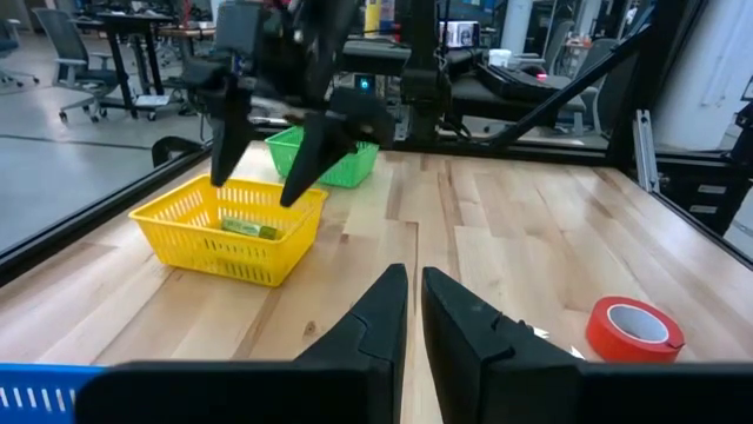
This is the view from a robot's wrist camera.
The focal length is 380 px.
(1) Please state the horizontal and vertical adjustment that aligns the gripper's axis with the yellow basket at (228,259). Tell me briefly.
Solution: You'd move 14.9 centimetres left and 10.2 centimetres down.
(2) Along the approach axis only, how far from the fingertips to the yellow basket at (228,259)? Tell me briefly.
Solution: About 21.6 centimetres, forward only.
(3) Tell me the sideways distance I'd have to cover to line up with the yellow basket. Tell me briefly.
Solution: It's 14.9 centimetres left.
